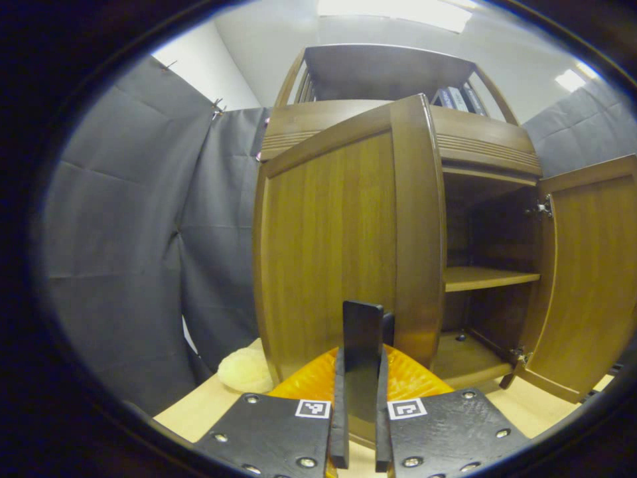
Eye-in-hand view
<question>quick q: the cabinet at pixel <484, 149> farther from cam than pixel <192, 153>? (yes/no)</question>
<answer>no</answer>
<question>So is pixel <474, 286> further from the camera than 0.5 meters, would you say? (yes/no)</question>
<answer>no</answer>
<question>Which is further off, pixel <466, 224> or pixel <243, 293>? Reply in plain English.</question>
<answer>Pixel <243, 293> lies farther out.</answer>
